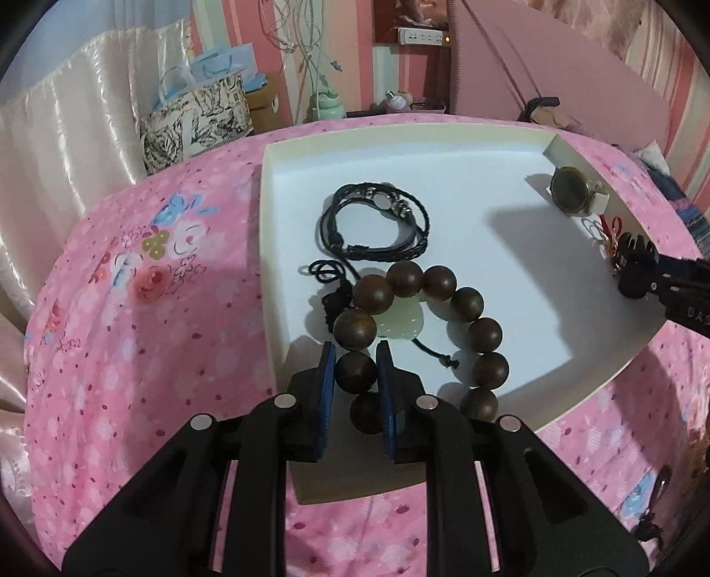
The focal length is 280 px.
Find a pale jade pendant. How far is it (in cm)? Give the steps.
Position in the image: (399, 322)
Endpoints: (397, 296), (400, 339)
Size in pixels = sqrt((400 - 397)^2 + (339 - 296)^2) = 43 px
Actual size: about 2.3 cm
Distance = focal length * actual size / size in pixels = 280 * 2.3 / 43 = 15.0 cm
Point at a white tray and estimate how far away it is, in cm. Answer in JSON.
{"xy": [465, 147], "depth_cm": 23.7}
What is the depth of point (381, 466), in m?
0.108
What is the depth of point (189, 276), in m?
0.171
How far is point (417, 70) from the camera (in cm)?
72.8
